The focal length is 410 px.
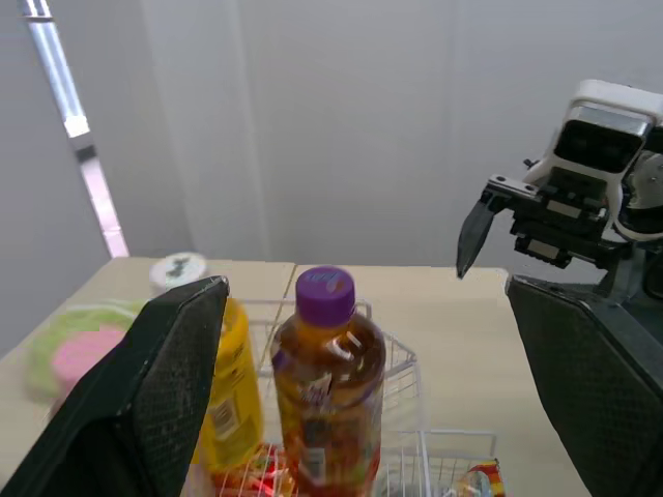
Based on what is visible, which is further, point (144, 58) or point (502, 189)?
point (144, 58)

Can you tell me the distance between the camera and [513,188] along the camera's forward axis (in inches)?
9.77

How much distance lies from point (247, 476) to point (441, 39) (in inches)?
34.87

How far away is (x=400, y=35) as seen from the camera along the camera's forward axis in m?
0.86

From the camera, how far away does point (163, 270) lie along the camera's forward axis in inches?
8.29

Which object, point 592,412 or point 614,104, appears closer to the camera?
point 592,412

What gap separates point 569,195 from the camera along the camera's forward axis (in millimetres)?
237

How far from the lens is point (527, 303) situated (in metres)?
0.09

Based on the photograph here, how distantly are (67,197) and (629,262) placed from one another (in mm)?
896

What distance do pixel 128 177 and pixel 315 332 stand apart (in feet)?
2.56

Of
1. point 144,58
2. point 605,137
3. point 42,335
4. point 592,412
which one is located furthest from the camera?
point 144,58

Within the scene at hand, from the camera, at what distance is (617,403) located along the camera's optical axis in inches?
2.50

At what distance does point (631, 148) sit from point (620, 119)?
0.61 inches

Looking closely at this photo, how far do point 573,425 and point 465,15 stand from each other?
0.95 meters

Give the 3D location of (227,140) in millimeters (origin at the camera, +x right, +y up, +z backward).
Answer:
(-241, 246, -923)

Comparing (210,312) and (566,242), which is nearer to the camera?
(210,312)

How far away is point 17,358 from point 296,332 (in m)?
0.59

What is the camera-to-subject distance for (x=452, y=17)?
84.2 cm

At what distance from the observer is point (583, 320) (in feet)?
0.24

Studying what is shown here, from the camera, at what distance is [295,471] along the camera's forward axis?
243 mm

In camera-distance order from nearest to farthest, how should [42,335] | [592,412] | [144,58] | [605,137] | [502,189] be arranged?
[592,412] < [605,137] < [502,189] < [42,335] < [144,58]

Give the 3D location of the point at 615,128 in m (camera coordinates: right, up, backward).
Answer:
(0.138, 0.058, -0.196)

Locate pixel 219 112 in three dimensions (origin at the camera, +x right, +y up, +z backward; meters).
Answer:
(-0.249, 0.297, -0.883)
